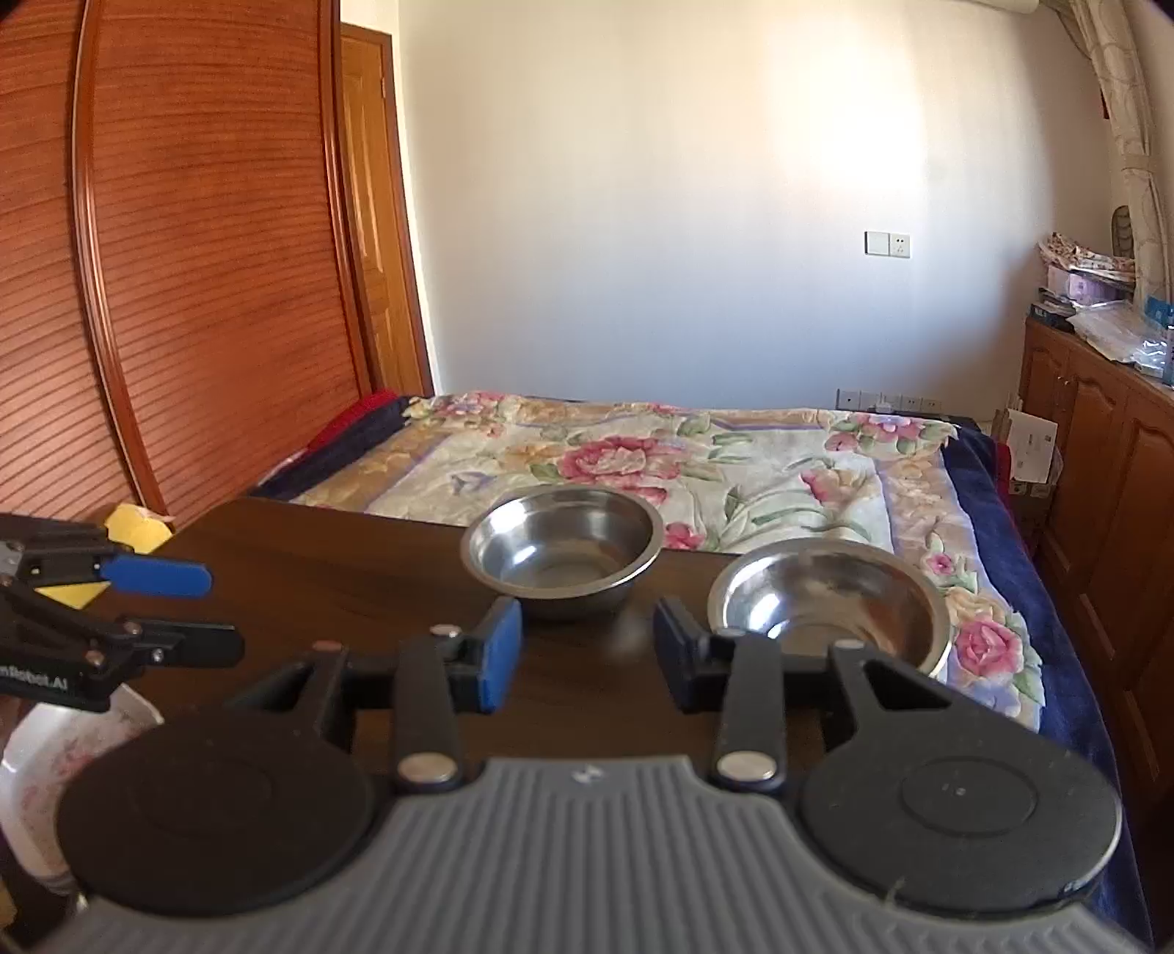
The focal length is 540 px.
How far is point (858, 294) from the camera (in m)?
1.677
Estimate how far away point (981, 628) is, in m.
0.575
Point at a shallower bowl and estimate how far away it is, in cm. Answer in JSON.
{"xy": [826, 606], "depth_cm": 28.8}
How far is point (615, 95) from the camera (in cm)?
163.6
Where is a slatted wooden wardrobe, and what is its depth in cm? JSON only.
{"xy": [184, 257], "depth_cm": 78.2}
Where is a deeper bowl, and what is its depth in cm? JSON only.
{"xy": [563, 549], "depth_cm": 38.3}
